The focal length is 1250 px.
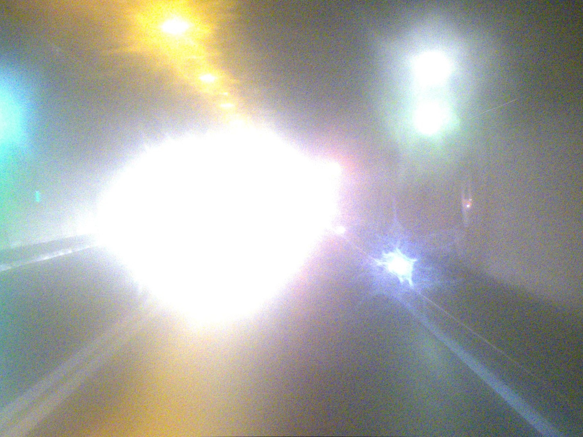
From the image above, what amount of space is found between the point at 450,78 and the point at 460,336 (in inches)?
416

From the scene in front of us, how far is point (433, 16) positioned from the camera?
2334 cm

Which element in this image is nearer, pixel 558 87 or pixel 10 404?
pixel 10 404

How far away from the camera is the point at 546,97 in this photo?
1705cm

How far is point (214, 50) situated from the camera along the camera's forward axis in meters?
30.3

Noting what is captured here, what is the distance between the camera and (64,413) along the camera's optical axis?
348 inches

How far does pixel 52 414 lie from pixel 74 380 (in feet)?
5.52

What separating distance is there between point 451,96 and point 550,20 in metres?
9.95

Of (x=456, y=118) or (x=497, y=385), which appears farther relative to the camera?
(x=456, y=118)

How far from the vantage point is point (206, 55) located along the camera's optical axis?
99.5ft

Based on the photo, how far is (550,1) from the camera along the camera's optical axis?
1527cm

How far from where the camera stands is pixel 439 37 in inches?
960

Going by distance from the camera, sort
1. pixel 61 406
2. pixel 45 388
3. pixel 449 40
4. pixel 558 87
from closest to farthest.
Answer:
pixel 61 406
pixel 45 388
pixel 558 87
pixel 449 40

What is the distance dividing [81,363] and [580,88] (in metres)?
6.76

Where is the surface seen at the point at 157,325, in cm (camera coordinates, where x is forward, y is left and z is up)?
(1480, 158, -125)

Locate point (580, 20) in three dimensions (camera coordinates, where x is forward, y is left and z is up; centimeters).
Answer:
(1413, -328, 223)

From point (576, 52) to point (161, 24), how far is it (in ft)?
39.5

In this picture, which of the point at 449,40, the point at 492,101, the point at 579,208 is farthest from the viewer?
the point at 449,40

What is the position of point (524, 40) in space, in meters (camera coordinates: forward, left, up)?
(17.30, -3.23, 2.46)

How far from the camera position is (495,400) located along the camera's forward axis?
945 centimetres

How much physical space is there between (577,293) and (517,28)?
15.4 feet

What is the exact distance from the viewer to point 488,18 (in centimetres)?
1931
